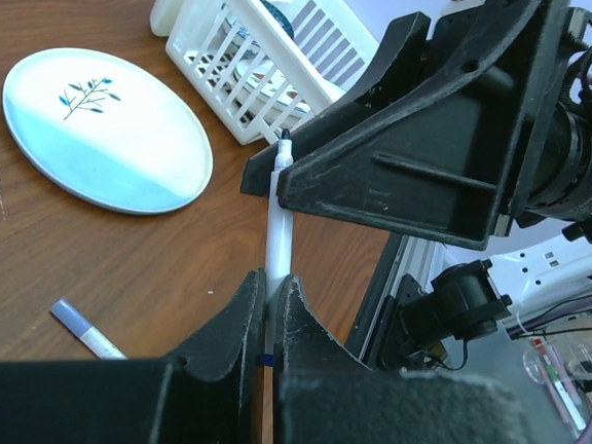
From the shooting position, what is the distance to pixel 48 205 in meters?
0.33

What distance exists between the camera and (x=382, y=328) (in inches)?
21.20

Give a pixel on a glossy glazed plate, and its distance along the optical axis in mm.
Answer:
(105, 131), 401 mm

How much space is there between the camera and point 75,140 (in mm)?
373

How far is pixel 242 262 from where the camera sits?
443 mm

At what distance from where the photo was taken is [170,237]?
1.301 feet

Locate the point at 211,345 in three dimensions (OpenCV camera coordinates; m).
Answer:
(-0.017, 0.025, 0.081)

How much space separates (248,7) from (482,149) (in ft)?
1.21

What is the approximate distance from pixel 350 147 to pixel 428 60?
98 millimetres

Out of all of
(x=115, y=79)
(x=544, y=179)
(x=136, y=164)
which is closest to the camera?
(x=544, y=179)

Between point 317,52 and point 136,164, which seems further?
point 317,52

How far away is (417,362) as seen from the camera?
53.4 centimetres

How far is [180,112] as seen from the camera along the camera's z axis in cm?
48.2

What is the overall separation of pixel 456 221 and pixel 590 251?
0.39 m

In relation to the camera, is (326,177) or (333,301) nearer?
(326,177)

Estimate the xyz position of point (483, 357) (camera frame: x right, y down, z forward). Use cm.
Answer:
(32.1, 23.1, 68.4)

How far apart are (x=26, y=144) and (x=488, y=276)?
49.9cm

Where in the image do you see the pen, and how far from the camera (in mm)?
(279,223), 122 mm

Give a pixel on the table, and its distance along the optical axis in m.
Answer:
(84, 263), 0.329 m

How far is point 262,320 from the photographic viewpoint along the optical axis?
0.10 meters
